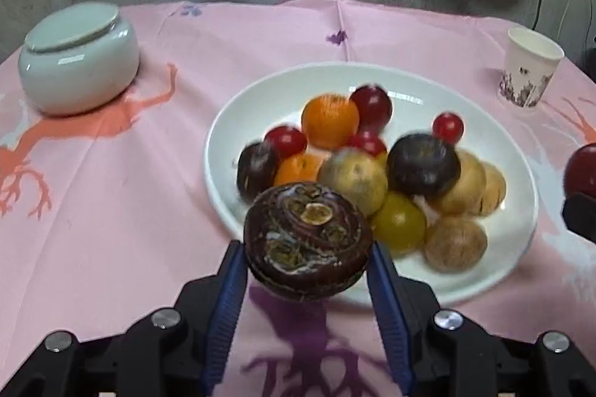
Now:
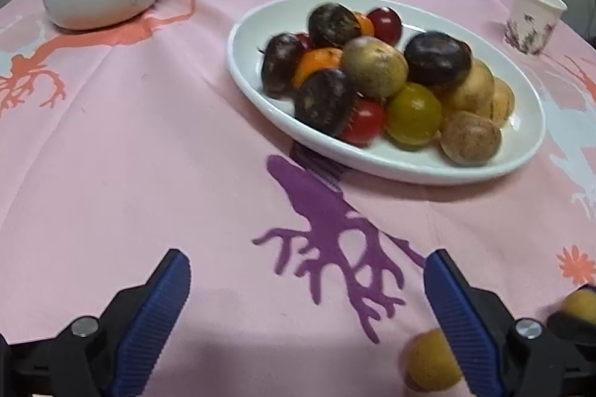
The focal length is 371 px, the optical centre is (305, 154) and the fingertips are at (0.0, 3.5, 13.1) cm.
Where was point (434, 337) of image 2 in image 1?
out of view
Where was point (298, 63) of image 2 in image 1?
[274, 174]
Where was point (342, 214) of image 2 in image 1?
[323, 342]
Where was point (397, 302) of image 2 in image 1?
out of view
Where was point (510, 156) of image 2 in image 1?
[496, 257]
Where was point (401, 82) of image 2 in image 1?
[381, 201]
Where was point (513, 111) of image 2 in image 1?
[504, 198]
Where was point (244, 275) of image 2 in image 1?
out of view
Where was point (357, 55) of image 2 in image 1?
[335, 176]
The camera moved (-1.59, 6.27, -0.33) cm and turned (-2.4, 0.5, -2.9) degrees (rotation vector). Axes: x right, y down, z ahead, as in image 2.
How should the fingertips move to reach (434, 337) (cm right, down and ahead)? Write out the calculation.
In image 1: out of view, so can't triangulate
Depth by eye ≈ 13.3 cm
Right of the camera ≈ 5.3 cm
Down from the camera ≈ 7.5 cm
Offset = (right, down, depth) − fingertips = (5.3, 7.5, 13.3) − (0.0, 3.5, 13.1) = (5.3, 4.0, 0.2) cm
Is that point where the fingertips would close? no
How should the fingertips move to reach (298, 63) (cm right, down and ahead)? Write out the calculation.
In image 1: (274, 174)
Lens distortion: small
With the camera's turn undone = (274, 174) rotated by (2.4, -0.5, 2.9) degrees = (270, 157)
Parallax in y = 157 − 63 = 94 px
Pixels from centre = 157 − 154 = 3 px
Depth = (focal length × move down − pixels from centre × move ahead) / parallax = (371 × 6.27 − 3 × (-0.33)) / 94 = (2326.17 − (-0.99)) / 94 = 2327.16 / 94 = 24.8 cm
Right of the camera = (x − centre x) × depth / focal length = (298 − 305) × 24.8 / 371 = -0.5 cm
Down from the camera = (y − centre y) × depth / focal length = (63 − 154) × 24.8 / 371 = -6.1 cm
Offset = (right, down, depth) − fingertips = (-0.5, -6.1, 24.8) − (0.0, 3.5, 13.1) = (-0.5, -9.6, 11.7) cm
Is that point where the fingertips would close? no
